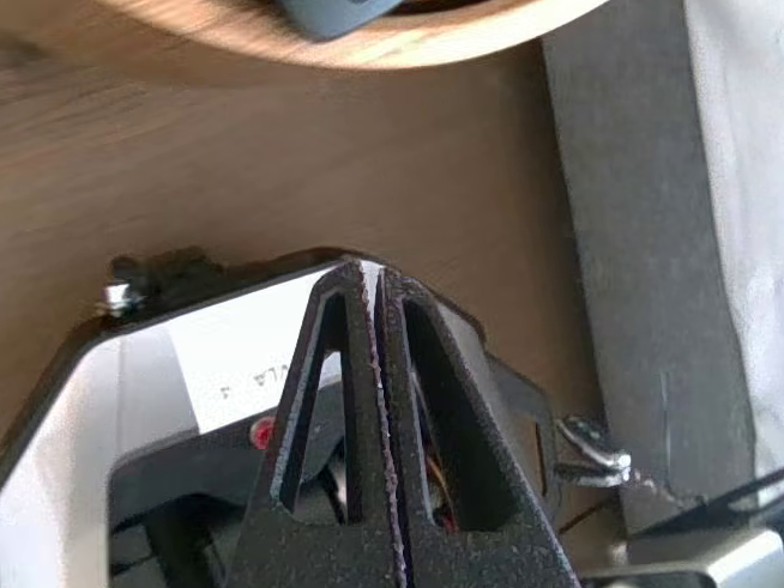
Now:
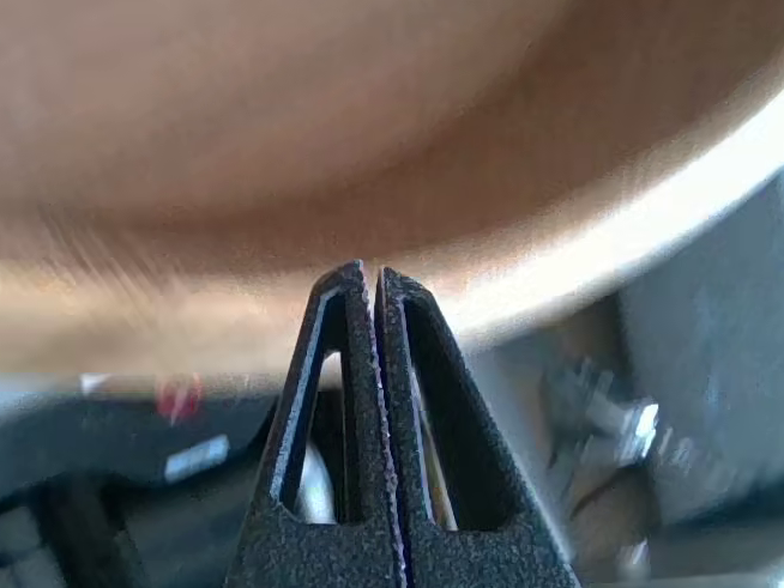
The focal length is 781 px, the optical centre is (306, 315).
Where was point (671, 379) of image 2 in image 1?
[639, 429]
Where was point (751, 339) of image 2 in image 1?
[701, 400]
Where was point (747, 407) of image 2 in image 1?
[699, 454]
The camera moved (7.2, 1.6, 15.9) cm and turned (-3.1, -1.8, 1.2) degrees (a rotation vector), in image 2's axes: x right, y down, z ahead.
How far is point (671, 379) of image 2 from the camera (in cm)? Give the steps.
Match in image 1: (639, 429)
Lens distortion: small
Without the rotation = (639, 429) rotated by (3.1, 1.8, -1.2) degrees = (668, 380)
Parallax in x = 668 - 671 = -3 px, too small to triangulate
Depth by eye: about 74.0 cm
